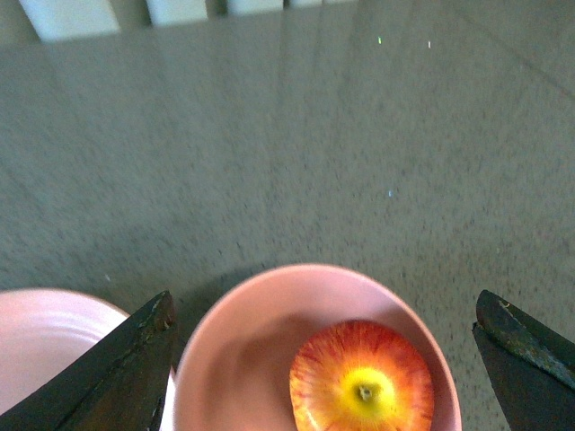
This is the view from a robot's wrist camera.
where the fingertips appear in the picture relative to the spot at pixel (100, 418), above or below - above
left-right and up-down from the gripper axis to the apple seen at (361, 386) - right 2.4 centimeters; down 7.5 centimeters
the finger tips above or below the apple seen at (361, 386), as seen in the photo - above
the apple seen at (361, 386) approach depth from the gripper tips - 2.4 centimeters
